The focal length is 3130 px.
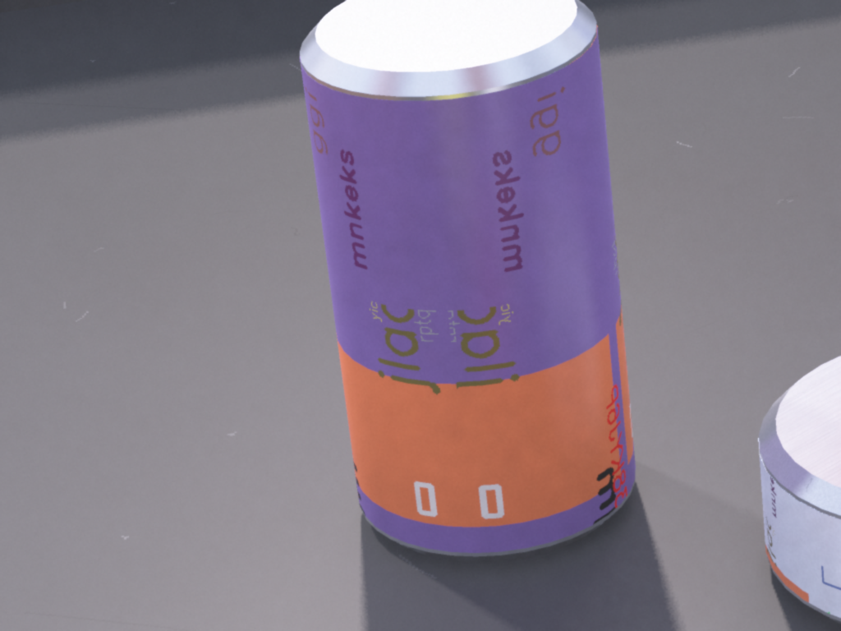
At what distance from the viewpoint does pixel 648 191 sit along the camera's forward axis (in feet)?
2.92

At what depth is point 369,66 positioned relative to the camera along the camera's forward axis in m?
0.67

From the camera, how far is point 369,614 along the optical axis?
0.70 m

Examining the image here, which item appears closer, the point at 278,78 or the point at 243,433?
the point at 243,433

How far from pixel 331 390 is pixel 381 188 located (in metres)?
0.14

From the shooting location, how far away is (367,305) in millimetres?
696

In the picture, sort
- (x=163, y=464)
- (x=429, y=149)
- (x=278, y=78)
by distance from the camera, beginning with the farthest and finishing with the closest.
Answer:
(x=278, y=78) → (x=163, y=464) → (x=429, y=149)

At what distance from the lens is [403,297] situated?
688 millimetres

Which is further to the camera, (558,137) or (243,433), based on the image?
(243,433)

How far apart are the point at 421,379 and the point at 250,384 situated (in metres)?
0.12

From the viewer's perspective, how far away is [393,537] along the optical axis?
724 mm

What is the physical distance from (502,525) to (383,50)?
11.3 cm

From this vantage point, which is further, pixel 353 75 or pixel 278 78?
pixel 278 78

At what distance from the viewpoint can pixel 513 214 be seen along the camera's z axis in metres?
0.68

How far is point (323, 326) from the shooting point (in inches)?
32.92

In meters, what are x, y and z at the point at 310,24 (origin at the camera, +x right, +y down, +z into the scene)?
(-0.036, -0.096, 1.037)

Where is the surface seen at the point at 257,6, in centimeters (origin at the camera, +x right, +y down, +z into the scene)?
(-5.5, -10.4, 105.6)

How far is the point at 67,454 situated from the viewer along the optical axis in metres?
0.79

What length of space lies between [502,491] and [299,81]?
0.31 meters

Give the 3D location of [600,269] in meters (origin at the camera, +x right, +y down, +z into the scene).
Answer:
(0.040, -0.010, 0.700)

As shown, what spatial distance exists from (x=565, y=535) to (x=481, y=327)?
0.06 meters

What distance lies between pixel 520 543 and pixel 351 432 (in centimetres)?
4.8

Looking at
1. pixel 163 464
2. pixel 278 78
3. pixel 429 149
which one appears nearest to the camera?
pixel 429 149
